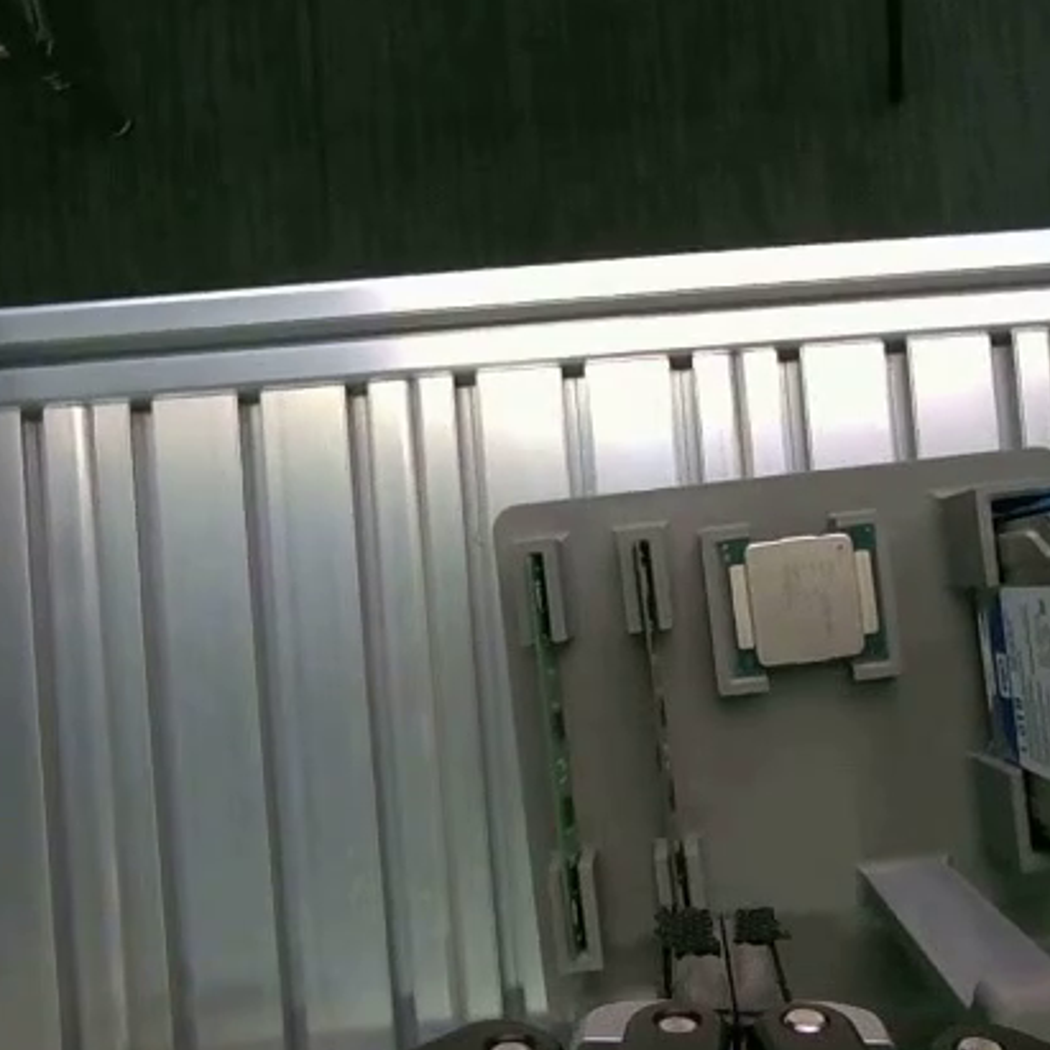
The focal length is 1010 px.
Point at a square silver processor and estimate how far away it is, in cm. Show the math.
Position in the image: (800, 578)
Edge pixels: (797, 537), (813, 661)
Size in pixels = √((813 - 797)² + (661 - 537)²) = 125 px
True size ≈ 4.3 cm
Distance from the camera = focal length × true size / size in pixels = 1010 × 4.3 / 125 = 34.7 cm
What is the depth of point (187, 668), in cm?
36.3
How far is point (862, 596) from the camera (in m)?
0.350
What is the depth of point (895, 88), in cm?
123.5
